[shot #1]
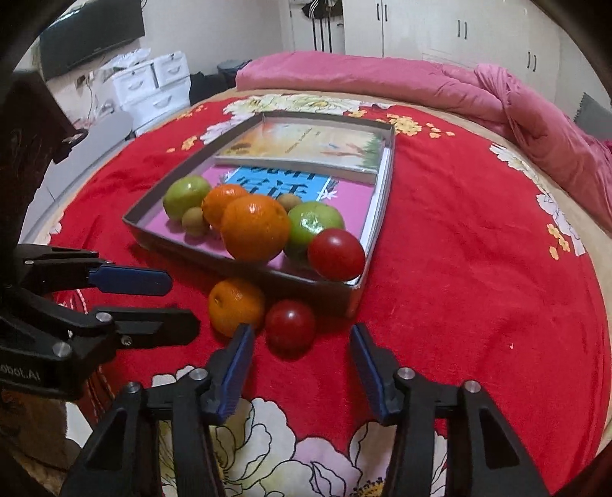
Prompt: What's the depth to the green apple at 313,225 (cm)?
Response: 14.3

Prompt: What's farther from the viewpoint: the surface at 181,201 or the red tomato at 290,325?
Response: surface at 181,201

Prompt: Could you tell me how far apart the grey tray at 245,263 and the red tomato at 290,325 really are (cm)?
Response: 4.4

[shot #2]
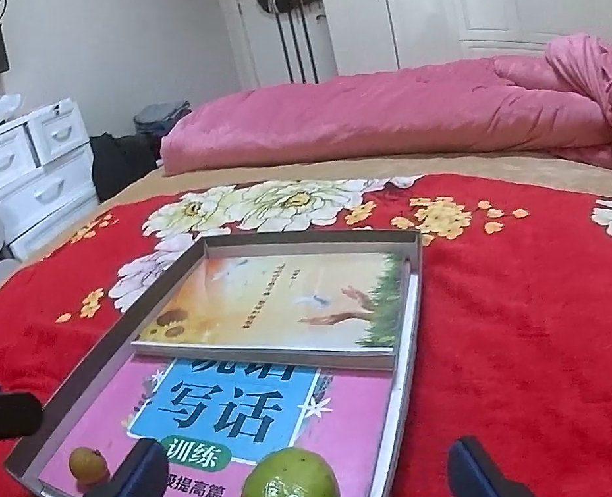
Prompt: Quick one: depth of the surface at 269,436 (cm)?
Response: 21.0

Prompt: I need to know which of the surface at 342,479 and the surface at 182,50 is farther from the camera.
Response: surface at 182,50

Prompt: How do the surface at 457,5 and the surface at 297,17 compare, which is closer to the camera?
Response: surface at 457,5

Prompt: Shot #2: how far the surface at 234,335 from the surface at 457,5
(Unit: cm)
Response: 257.6

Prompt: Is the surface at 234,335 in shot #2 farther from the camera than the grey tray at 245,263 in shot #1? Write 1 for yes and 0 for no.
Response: 1

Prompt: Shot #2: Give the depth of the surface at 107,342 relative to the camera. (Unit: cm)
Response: 28.5

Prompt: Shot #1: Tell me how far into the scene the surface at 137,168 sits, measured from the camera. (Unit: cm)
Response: 30.5

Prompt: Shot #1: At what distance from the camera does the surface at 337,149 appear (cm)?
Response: 26.7

